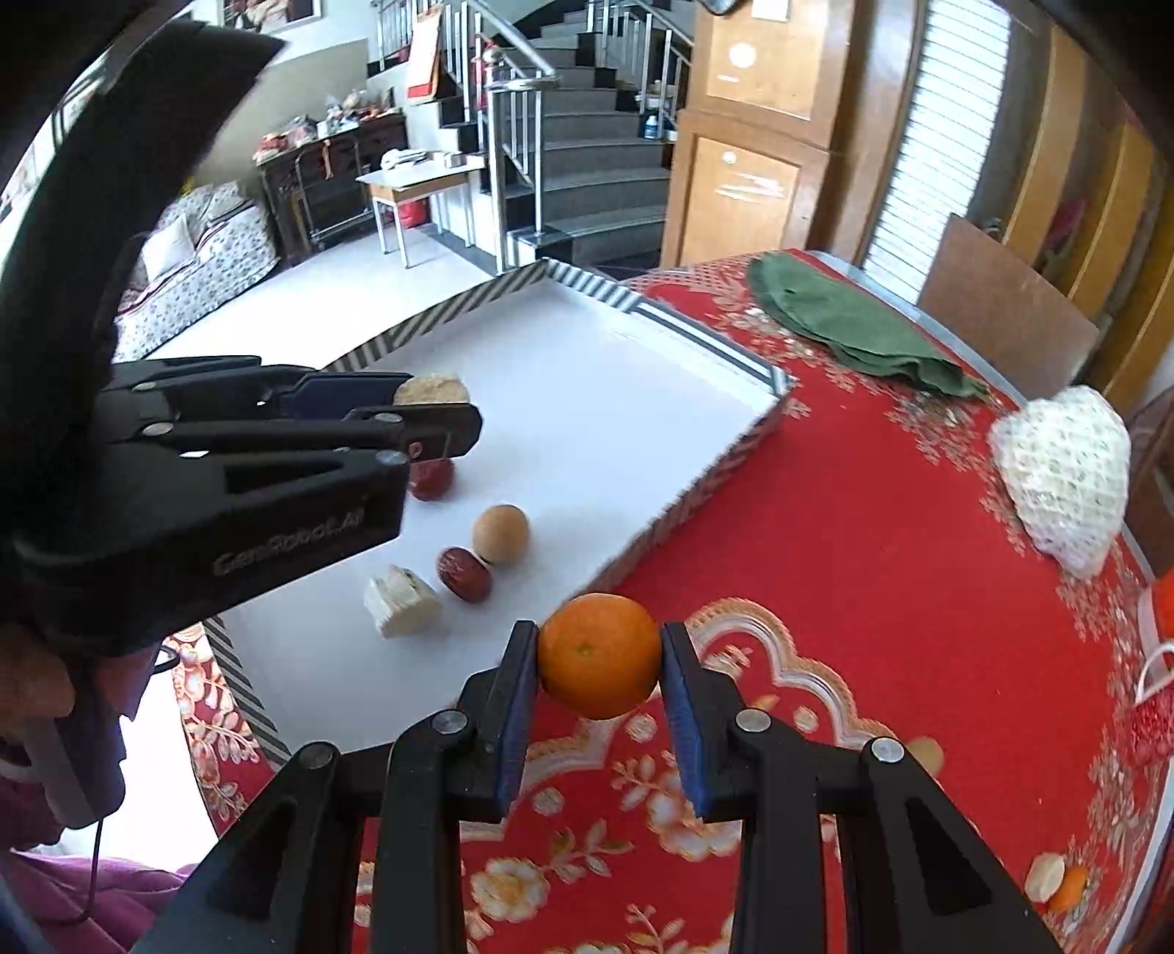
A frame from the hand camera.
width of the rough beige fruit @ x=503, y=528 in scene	2.6 cm
